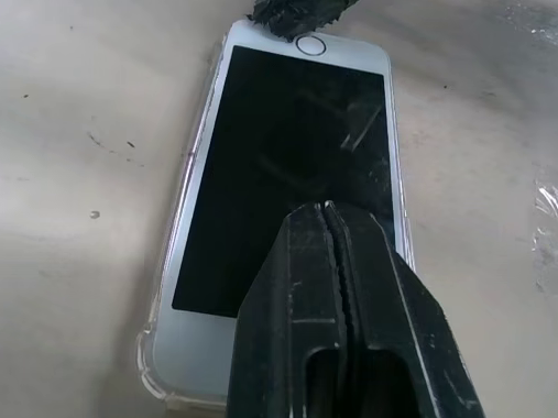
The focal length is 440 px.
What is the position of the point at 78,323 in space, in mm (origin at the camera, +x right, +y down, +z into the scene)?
(-40, 23, 87)

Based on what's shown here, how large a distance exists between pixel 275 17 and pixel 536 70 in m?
0.117

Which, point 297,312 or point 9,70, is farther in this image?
point 9,70

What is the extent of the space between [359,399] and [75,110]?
10.4 centimetres

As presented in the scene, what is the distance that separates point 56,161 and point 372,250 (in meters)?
0.081

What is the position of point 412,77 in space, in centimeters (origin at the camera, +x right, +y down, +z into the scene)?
(4.9, -4.9, 16.0)

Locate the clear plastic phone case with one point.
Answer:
(153, 369)

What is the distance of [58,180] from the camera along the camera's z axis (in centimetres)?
10.5

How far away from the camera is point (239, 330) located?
66 mm

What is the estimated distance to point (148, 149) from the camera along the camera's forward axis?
11.6 cm

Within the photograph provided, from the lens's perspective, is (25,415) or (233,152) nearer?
(25,415)

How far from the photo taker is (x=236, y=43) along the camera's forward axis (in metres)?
0.140

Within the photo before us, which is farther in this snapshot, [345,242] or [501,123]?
[501,123]

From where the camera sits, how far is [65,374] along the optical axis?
0.081 metres

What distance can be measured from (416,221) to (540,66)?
0.117 metres

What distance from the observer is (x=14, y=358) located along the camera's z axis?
3.20 inches

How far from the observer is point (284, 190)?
0.377 ft

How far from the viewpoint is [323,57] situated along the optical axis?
0.146 metres
